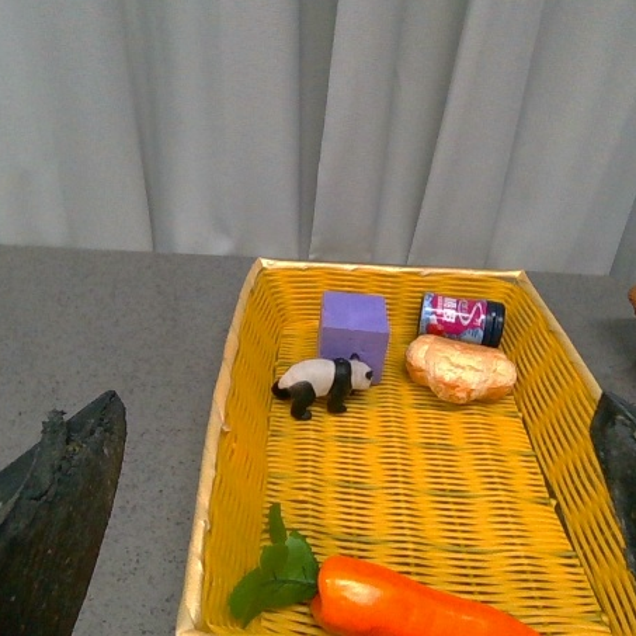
Determine, in the wrist camera frame, whether the TCP must shift up or down to point straight at the yellow tray basket located at x=219, y=412.

Go down.

In the direction the gripper is pointing, how far off is the yellow tray basket located at x=219, y=412? A rough figure will do.

Around 22 cm forward.

Measure the sideways offset of the yellow tray basket located at x=219, y=412 from the jaws. A rough figure will do.

Just about 7 cm left.

